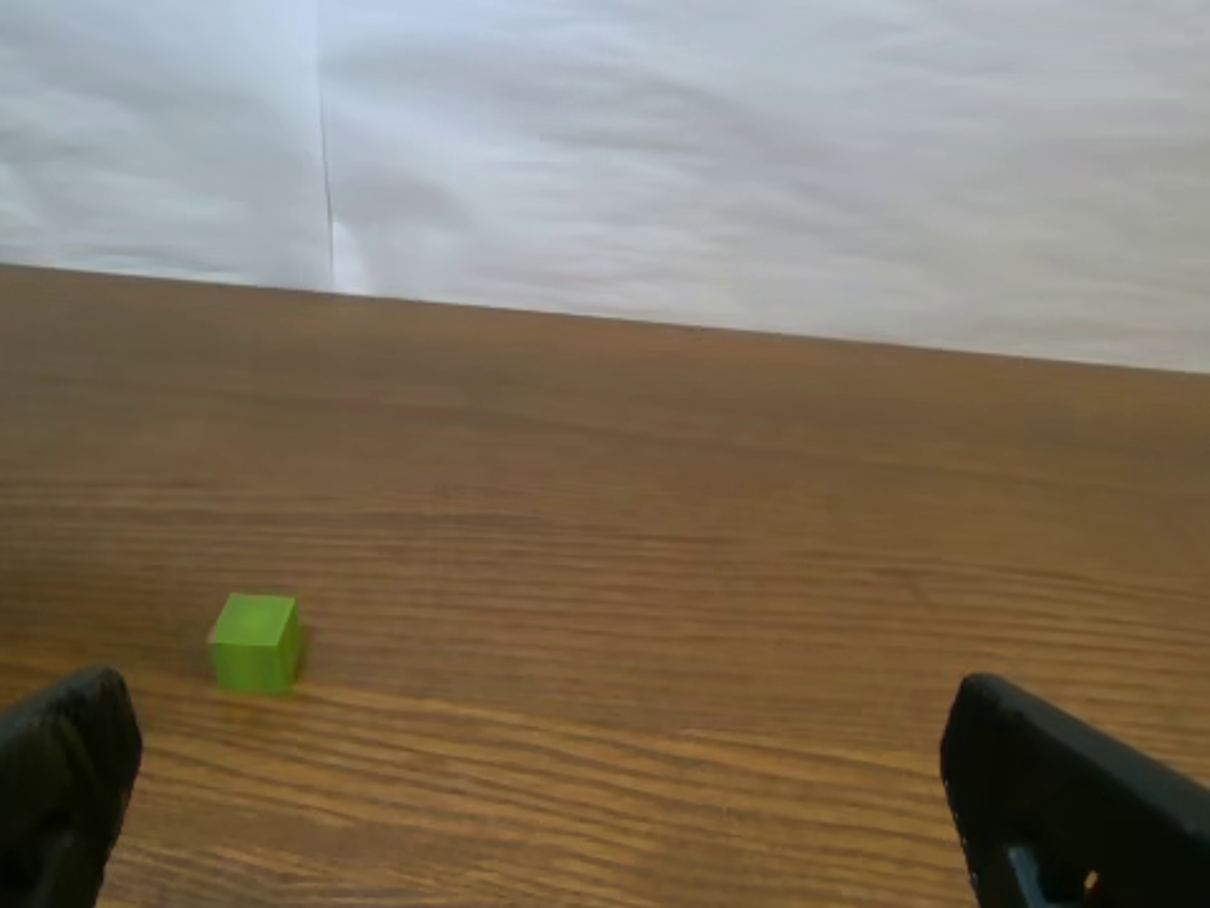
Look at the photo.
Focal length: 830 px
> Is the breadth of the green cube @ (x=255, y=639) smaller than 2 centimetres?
No.
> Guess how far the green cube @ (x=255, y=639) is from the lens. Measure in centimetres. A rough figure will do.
The camera is 31 centimetres from the green cube @ (x=255, y=639).
